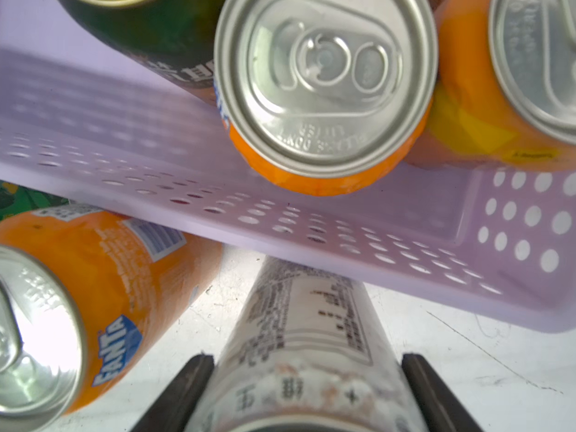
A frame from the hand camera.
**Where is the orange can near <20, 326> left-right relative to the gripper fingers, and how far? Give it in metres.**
0.084 metres to the left

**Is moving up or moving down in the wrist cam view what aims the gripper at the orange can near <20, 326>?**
up

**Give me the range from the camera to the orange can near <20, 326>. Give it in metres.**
approximately 0.089 metres

